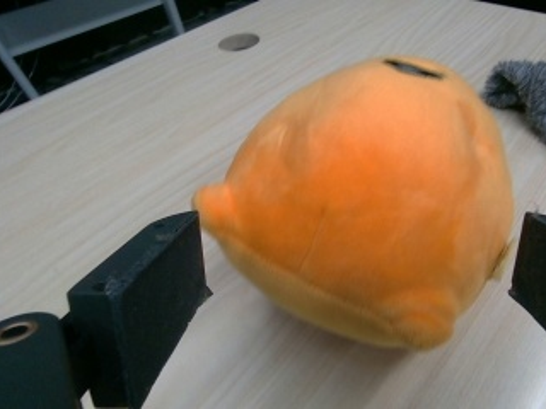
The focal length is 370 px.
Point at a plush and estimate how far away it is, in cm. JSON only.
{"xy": [365, 193], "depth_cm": 12.3}
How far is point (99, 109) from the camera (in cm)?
35.8
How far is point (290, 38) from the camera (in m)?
0.43
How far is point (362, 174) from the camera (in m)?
0.12
